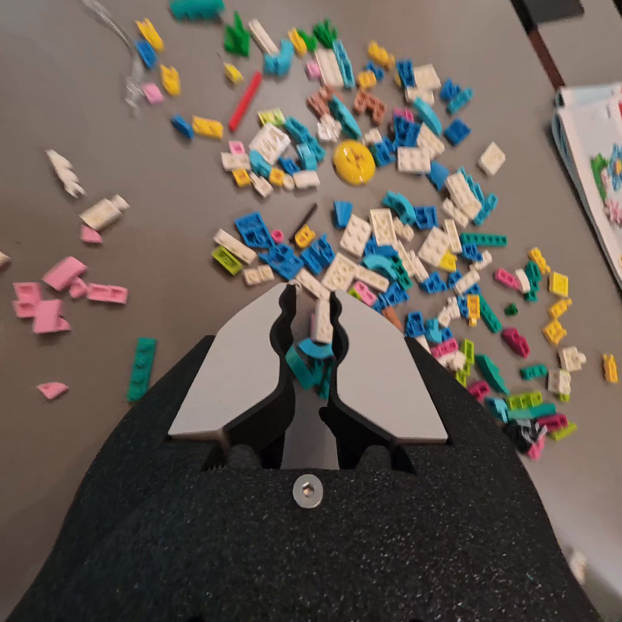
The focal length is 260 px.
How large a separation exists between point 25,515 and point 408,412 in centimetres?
17.5

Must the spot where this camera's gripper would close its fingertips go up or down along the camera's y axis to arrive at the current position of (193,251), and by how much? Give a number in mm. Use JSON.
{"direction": "up", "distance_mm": 24}

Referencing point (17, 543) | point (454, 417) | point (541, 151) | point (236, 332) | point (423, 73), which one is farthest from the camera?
point (541, 151)

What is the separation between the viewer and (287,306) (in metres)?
0.117

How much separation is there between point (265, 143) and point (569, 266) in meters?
0.276

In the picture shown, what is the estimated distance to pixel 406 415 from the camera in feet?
0.221

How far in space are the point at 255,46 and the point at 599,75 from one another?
0.373 m

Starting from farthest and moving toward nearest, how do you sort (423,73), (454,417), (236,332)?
(423,73), (236,332), (454,417)

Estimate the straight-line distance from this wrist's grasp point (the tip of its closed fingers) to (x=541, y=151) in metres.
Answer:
0.274

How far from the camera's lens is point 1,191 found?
0.432 ft

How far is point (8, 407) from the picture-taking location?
0.122 m

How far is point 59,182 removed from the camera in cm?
13.9

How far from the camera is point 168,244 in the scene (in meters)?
0.149

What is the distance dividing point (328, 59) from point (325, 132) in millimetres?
59

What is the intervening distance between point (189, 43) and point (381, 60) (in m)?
0.139

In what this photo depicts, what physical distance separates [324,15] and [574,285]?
30.3 cm

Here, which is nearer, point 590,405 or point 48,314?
point 48,314

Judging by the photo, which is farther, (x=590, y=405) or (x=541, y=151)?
(x=541, y=151)

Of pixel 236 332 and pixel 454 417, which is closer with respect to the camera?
pixel 454 417

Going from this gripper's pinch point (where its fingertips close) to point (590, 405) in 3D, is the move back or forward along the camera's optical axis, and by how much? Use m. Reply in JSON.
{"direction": "forward", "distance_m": 0.074}

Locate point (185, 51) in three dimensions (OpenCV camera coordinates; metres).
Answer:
(-0.080, -0.165, 0.166)

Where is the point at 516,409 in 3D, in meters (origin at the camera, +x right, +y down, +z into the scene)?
(0.153, 0.073, 0.194)

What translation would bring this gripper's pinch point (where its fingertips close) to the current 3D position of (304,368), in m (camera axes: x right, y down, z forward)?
(-0.004, 0.044, 0.010)

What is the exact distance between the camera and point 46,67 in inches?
5.67

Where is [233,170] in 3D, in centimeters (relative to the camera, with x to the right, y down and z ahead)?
(-4.8, -8.7, 16.2)

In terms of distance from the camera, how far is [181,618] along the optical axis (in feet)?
0.118

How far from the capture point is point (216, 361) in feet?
0.270
